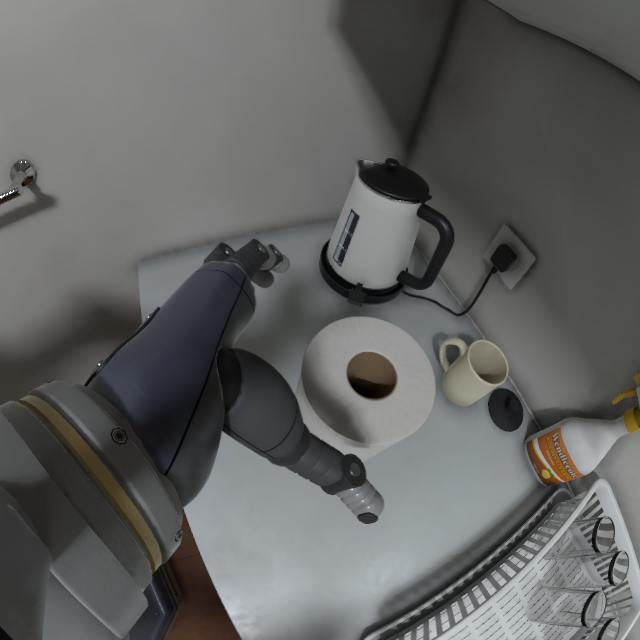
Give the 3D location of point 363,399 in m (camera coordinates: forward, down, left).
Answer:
(0.229, 0.059, -0.032)

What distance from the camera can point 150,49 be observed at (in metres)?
0.270

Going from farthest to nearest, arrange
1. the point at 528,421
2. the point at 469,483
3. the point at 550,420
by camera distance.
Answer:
the point at 528,421
the point at 550,420
the point at 469,483

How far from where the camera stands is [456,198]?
545mm

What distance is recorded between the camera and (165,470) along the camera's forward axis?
6.3cm

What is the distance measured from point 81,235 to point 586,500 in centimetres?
94.3

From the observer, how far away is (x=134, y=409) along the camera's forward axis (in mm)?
64

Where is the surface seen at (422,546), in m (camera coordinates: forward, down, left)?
(0.351, 0.321, -0.145)

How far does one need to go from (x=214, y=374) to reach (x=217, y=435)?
1.8 centimetres

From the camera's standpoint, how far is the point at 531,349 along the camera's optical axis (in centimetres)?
47.3

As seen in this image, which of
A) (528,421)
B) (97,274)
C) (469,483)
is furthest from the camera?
(97,274)

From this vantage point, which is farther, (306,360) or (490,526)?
(490,526)

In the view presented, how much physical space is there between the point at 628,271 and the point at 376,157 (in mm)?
521

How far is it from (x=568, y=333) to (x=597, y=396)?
4.59 inches

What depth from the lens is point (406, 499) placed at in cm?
39.1

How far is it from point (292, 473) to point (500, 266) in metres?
0.457

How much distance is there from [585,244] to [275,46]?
538 mm

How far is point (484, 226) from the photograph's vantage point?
50.5 centimetres

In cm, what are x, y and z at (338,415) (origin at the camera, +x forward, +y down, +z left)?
(21.9, 6.8, -1.3)

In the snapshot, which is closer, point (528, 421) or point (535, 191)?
point (535, 191)

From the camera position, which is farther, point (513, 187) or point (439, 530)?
point (513, 187)

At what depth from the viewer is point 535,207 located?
39.5 cm

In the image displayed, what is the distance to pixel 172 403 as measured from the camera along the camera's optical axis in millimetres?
72
